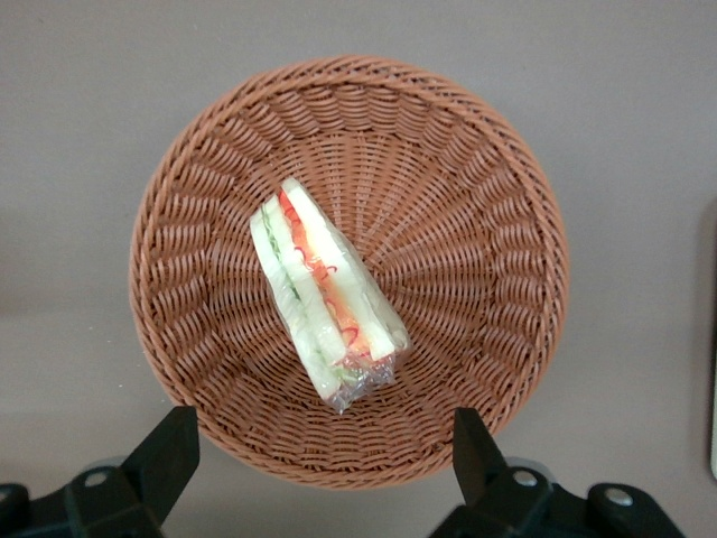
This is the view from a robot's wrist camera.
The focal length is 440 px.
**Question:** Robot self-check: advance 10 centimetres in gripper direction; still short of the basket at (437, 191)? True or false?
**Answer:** true

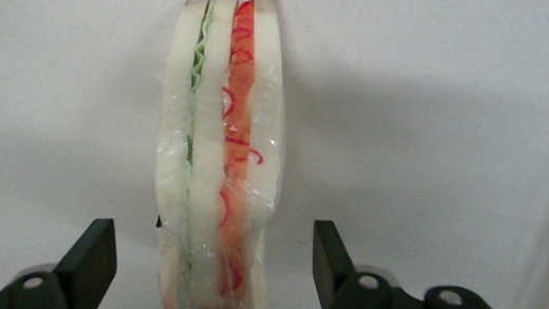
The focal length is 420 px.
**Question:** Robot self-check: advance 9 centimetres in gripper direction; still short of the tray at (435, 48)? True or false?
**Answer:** false

